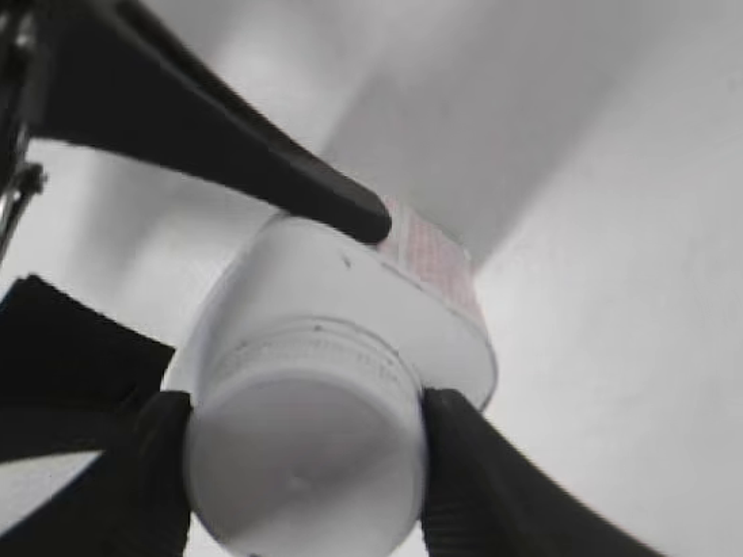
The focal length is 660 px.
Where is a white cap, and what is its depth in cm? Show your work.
Pixel: (307, 446)
Edges: (186, 449), (425, 449)
Apparent size = 425 - 186 = 239 px
True size ≈ 3.7 cm
Depth = focal length × true size / apparent size = 660 × 3.7 / 239 = 10.2 cm
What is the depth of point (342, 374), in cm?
9.8
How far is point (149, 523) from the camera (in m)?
0.090
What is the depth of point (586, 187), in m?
0.193
